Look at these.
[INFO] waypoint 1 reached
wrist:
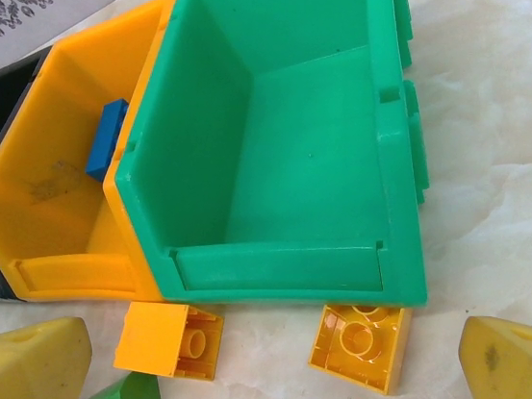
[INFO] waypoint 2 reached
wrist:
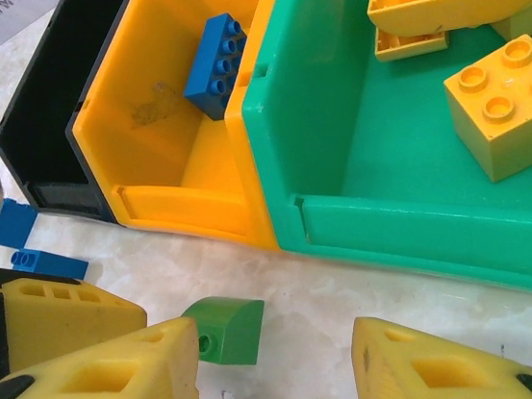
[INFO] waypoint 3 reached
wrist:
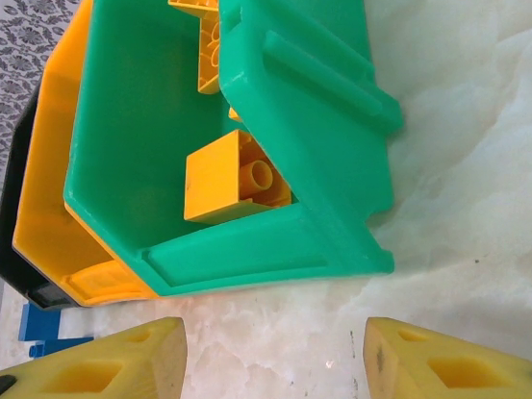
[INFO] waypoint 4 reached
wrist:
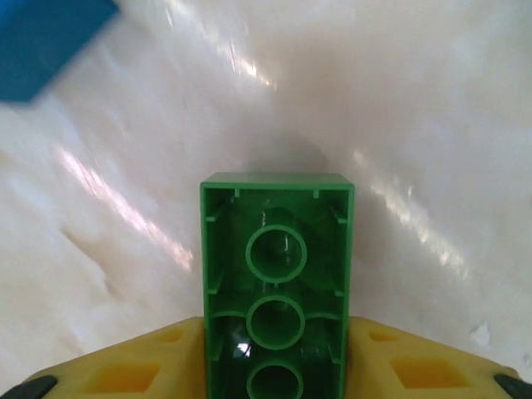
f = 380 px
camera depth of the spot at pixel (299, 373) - 8.7 cm
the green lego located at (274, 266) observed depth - 8.8 cm
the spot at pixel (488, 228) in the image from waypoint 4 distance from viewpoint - 10.3 cm
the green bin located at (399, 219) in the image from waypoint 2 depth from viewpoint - 13.0 cm
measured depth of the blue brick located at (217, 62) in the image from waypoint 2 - 24.1 cm
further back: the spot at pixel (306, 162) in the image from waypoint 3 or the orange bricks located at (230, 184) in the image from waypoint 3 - The orange bricks located at (230, 184) in the image from waypoint 3
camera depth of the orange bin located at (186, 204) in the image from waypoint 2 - 19.3 cm
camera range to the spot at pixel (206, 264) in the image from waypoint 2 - 23.0 cm
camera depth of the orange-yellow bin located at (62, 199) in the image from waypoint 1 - 26.4 cm
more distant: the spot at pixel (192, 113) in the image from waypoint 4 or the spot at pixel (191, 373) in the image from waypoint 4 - The spot at pixel (192, 113) in the image from waypoint 4
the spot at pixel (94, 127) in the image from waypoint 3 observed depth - 16.8 cm
